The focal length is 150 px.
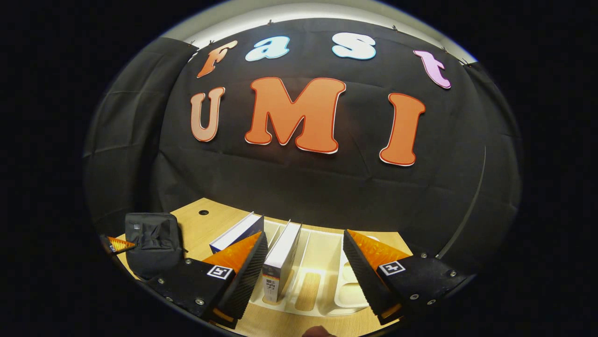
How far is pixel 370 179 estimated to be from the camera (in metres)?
0.493

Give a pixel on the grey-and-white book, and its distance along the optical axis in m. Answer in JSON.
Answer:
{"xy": [281, 262], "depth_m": 0.169}

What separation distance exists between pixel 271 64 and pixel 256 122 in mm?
288

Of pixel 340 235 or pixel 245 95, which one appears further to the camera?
pixel 245 95

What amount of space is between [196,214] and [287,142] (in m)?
0.571

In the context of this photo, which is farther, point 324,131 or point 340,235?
point 324,131

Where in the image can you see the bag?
(152,244)

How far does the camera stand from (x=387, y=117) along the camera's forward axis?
15.94 inches

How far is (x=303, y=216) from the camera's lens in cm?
63.2

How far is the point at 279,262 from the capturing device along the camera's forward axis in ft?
0.556

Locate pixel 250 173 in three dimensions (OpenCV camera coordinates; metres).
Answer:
(-0.207, 0.003, 0.617)

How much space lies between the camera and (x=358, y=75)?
386 mm

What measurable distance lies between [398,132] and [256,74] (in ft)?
1.923

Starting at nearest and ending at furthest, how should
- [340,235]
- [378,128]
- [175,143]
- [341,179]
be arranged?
[340,235] < [378,128] < [341,179] < [175,143]

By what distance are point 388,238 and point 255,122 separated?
76.6cm

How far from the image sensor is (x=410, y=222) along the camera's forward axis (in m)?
0.499

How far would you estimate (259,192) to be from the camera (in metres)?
0.641

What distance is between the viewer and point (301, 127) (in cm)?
49.0

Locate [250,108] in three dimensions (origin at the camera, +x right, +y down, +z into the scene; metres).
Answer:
(-0.192, -0.283, 0.519)
